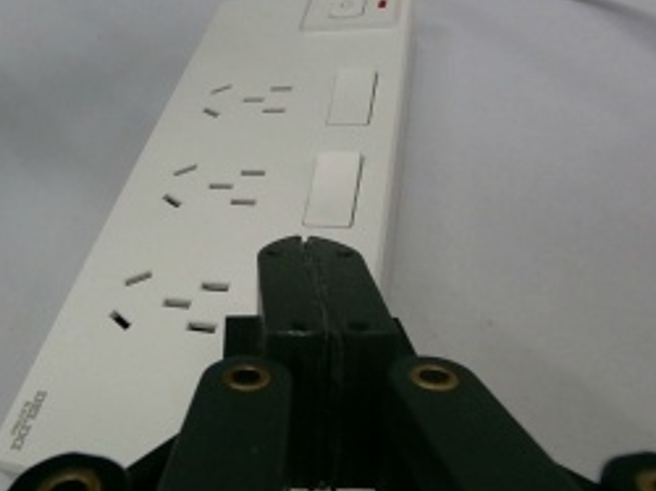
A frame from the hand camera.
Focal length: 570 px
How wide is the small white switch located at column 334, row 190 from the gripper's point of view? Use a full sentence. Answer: Measured across, the small white switch located at column 334, row 190 comes to 1.4 centimetres.
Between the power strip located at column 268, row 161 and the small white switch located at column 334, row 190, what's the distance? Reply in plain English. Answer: Straight-line distance, the power strip located at column 268, row 161 to the small white switch located at column 334, row 190: 2.7 centimetres.
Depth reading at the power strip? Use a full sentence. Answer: From the lens, the power strip is about 18.1 centimetres away.
